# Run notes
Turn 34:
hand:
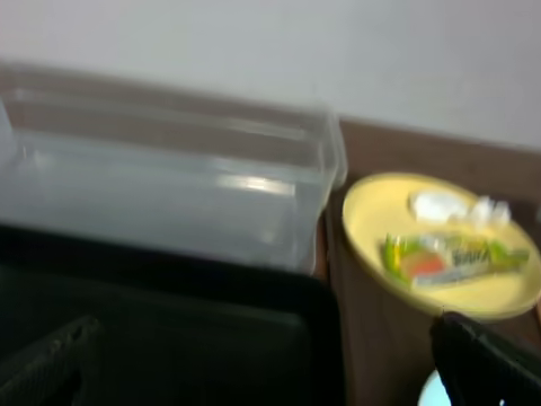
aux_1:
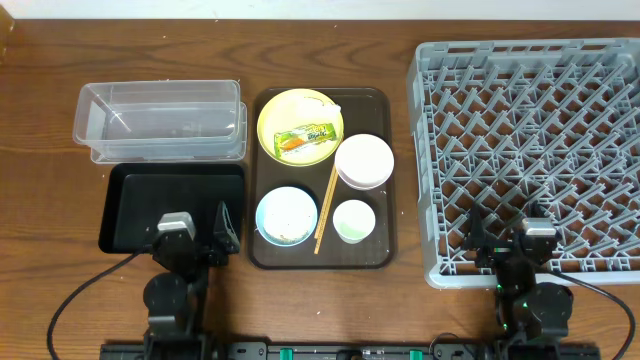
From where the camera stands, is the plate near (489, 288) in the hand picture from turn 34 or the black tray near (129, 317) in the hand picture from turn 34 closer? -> the black tray
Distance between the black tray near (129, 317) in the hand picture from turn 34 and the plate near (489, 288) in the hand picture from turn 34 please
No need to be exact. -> 301 millimetres
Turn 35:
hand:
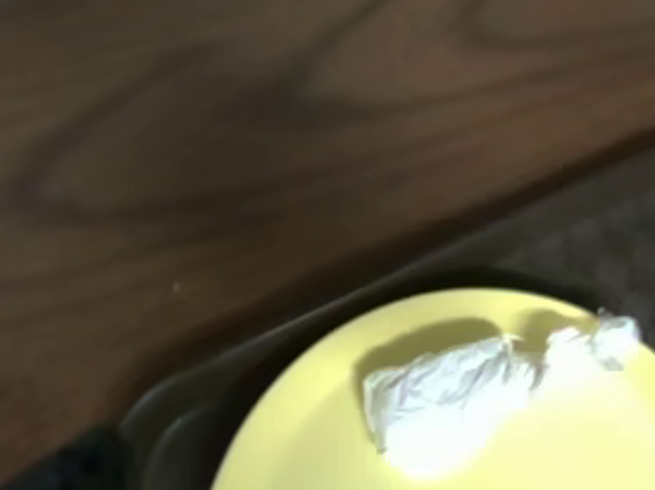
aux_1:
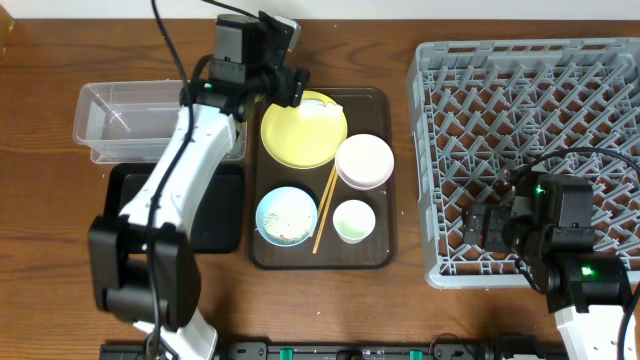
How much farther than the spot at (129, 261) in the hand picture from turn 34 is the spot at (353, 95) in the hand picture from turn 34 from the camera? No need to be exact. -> 308 millimetres
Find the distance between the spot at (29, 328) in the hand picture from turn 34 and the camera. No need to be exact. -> 238 millimetres
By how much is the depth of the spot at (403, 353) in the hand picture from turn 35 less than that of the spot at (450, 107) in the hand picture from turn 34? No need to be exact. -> 300 millimetres
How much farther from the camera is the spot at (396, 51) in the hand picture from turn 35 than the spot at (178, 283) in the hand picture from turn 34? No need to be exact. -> 59 millimetres
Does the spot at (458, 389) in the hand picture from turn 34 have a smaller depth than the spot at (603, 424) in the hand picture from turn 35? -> yes
